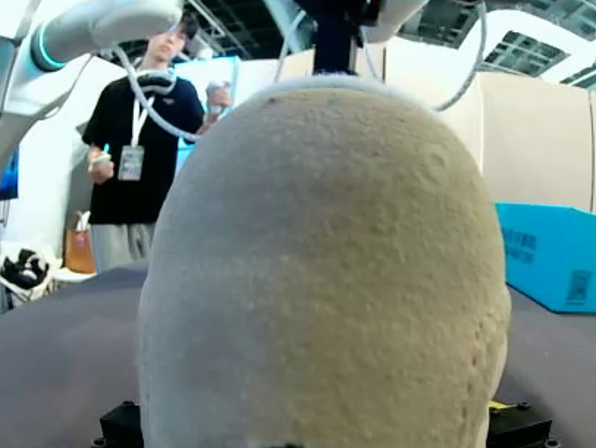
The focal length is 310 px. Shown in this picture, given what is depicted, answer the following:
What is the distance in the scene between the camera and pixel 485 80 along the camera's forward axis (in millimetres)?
1651

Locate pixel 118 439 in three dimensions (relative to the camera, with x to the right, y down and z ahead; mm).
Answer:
(-52, 56, 59)

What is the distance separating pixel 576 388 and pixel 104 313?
16.24 inches

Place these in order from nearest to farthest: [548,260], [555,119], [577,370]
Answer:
1. [577,370]
2. [548,260]
3. [555,119]

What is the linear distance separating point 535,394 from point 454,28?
5.602 meters

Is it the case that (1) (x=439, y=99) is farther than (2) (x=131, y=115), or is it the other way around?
(1) (x=439, y=99)

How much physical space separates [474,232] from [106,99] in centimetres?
130.2

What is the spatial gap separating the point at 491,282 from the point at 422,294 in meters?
0.016

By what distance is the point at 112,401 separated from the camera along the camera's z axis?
13.0cm

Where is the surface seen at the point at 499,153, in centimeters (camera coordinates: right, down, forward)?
(125.5, -50.6, 163.5)

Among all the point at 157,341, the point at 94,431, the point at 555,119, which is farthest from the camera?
the point at 555,119

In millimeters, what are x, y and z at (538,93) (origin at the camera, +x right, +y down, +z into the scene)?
(1499, -946, 1436)

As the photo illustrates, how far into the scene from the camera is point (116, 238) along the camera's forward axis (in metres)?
1.040

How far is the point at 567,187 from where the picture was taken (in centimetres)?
138.3

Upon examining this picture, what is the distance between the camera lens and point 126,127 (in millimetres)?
996

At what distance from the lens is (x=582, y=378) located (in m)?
0.139

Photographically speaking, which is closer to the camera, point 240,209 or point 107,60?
point 240,209

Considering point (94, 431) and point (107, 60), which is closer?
point (94, 431)

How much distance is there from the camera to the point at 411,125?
0.051m

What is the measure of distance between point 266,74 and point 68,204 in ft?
7.029

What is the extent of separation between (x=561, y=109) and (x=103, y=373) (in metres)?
2.338

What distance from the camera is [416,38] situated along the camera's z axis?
4.504 metres

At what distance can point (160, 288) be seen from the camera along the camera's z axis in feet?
0.169
